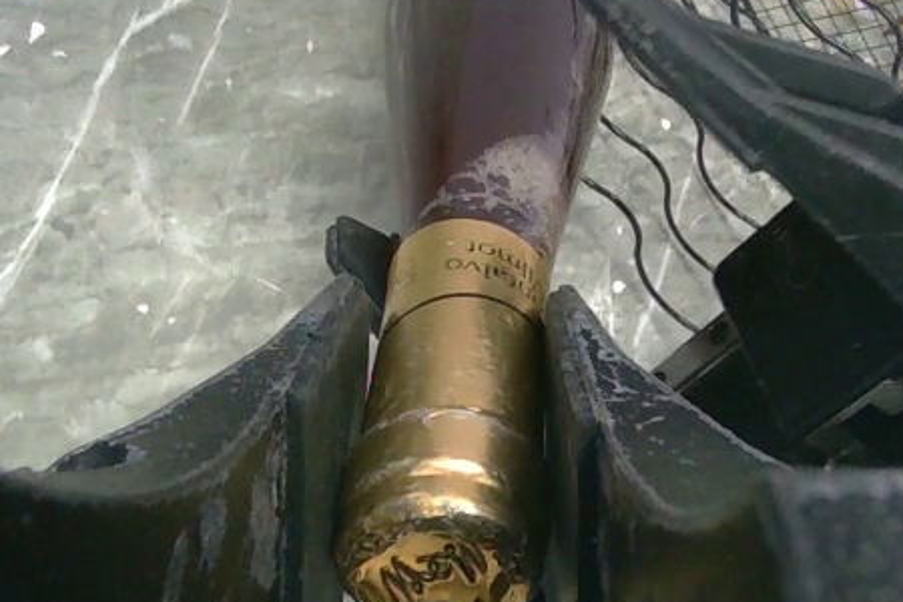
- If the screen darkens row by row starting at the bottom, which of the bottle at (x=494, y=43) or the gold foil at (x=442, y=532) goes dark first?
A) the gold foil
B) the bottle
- A) the gold foil
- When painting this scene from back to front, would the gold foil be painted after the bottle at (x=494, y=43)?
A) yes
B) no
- A) yes
